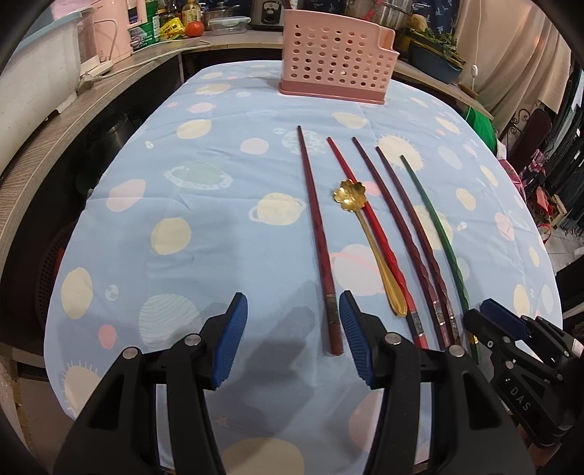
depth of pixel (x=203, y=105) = 266 mm
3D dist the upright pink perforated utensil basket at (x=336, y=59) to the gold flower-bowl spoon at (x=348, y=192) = 231 mm
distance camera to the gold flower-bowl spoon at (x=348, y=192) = 182 mm
